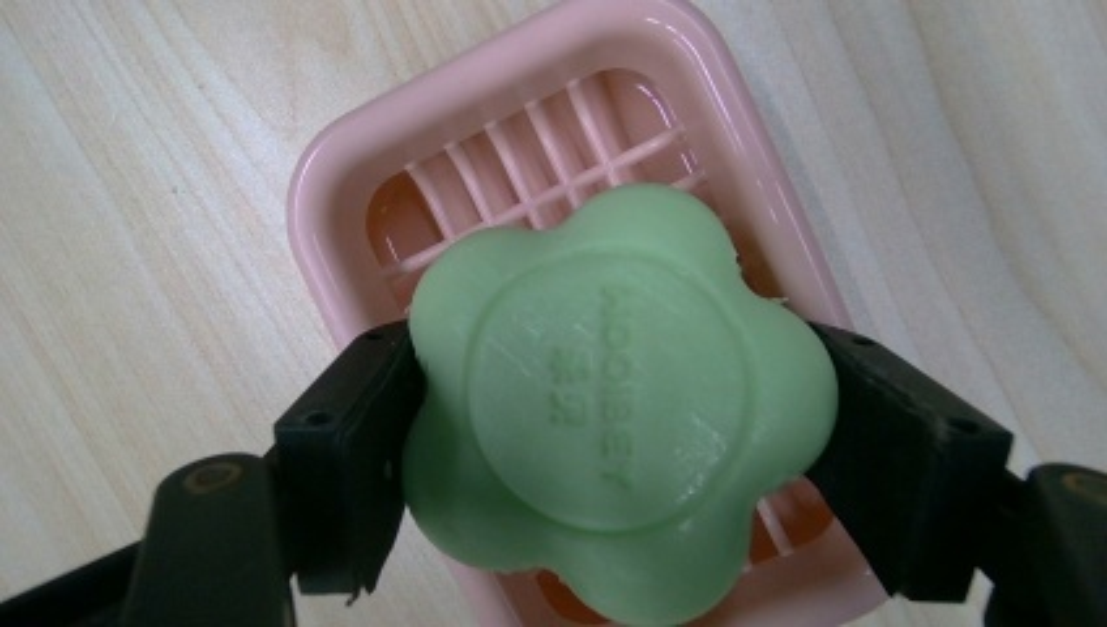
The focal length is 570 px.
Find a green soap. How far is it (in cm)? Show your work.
Position in the image: (633, 385)
Opposite edges: (488, 567), (717, 217)
Span in pixels = √((717 − 488)² + (567 − 217)²) = 418 px
Physical span ≈ 5.5 cm
Depth = focal length × physical span ÷ span in pixels = 570 × 5.5 ÷ 418 = 7.5 cm
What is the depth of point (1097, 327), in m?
0.124
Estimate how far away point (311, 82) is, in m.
0.133
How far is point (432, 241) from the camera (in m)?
0.118
